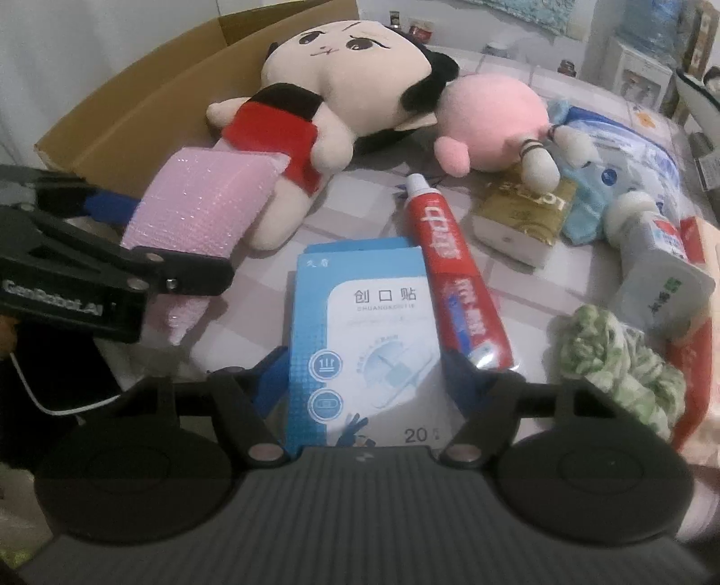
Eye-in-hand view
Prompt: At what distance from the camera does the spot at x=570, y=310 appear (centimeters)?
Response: 18.6 centimeters from the camera.

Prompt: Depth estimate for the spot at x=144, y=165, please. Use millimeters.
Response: I'd say 205 millimeters.

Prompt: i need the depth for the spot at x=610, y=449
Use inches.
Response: It's about 1.8 inches away.

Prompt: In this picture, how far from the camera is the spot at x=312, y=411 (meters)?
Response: The camera is 0.120 meters from the spot at x=312, y=411.

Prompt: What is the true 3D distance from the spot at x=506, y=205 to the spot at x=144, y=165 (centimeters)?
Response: Best guess: 26.5 centimeters.

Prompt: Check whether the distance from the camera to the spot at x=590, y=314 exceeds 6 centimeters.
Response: yep

